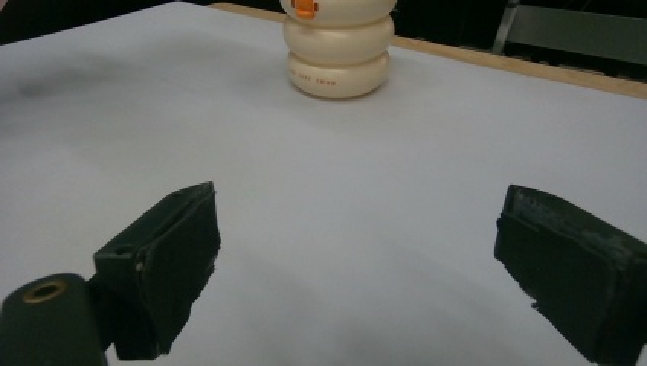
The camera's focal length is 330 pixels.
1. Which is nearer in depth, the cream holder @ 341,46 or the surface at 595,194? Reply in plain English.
Between the cream holder @ 341,46 and the surface at 595,194, the lens is nearest to the surface at 595,194.
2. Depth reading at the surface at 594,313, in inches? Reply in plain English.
Judging by eye, the surface at 594,313 is 2.5 in from the camera.
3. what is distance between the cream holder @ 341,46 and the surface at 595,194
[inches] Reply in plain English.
The 3D distance between the cream holder @ 341,46 and the surface at 595,194 comes to 8.3 in.
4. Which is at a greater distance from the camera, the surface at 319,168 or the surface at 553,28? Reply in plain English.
Looking at the surface at 319,168 and the surface at 553,28, the one further back is the surface at 553,28.
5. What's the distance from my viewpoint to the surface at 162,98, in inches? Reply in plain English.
The surface at 162,98 has a depth from the camera of 12.7 in.
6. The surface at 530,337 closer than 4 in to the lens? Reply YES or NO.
NO
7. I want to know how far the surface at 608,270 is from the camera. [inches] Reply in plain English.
The camera is separated from the surface at 608,270 by 2.4 in.
